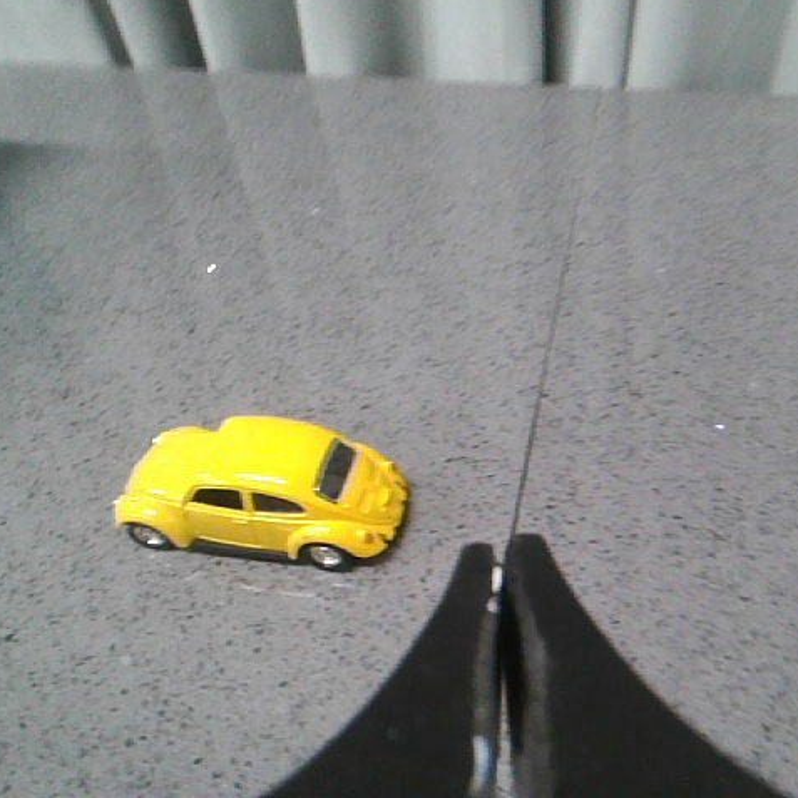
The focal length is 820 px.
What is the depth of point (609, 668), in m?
0.080
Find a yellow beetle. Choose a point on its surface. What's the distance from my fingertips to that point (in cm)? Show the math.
Where the fingertips would meet: at (517, 603), depth: about 11.7 cm
Yellow beetle: at (261, 484), depth: about 28.6 cm
Forward = object depth - fingertip depth = 28.6 - 11.7 = 16.9 cm
Right of the fingertips: about -8.4 cm
Down from the fingertips: about 0.5 cm
Total distance = sqrt(forward^2 + right^2 + down^2) = sqrt(16.9^2 + (-8.4)^2 + 0.5^2) = 18.9 cm
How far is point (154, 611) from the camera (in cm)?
29.2
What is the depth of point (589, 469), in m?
0.333
